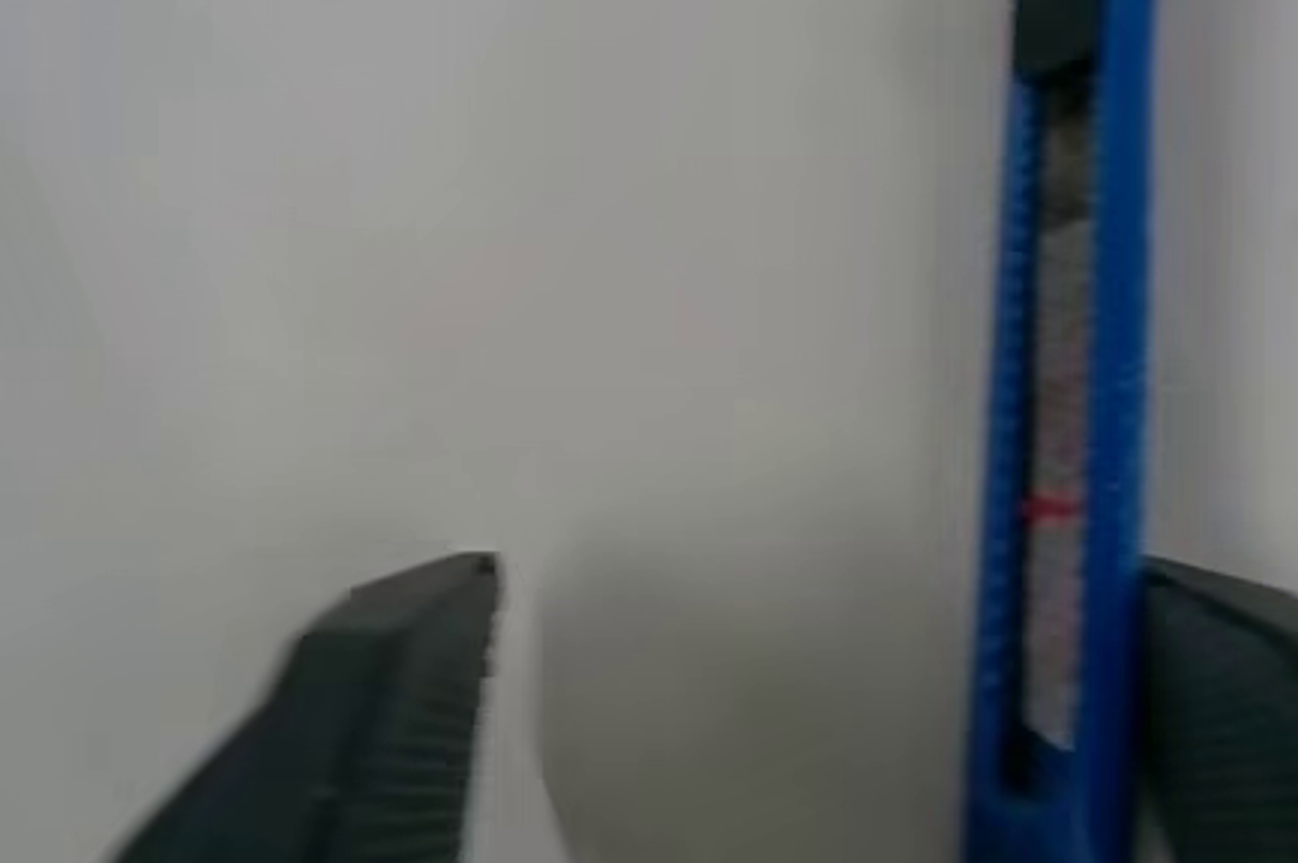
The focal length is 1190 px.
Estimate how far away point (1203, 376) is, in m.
0.100
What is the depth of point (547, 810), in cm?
10.5
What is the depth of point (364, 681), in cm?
7.4
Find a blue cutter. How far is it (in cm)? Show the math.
Pixel: (1065, 376)
Opposite edges: (990, 368), (1146, 376)
Apparent size = sqrt((1146 - 990)^2 + (376 - 368)^2) = 156 px
Physical size ≈ 1.3 cm
Depth = focal length * physical size / apparent size = 1190 * 1.3 / 156 = 9.9 cm
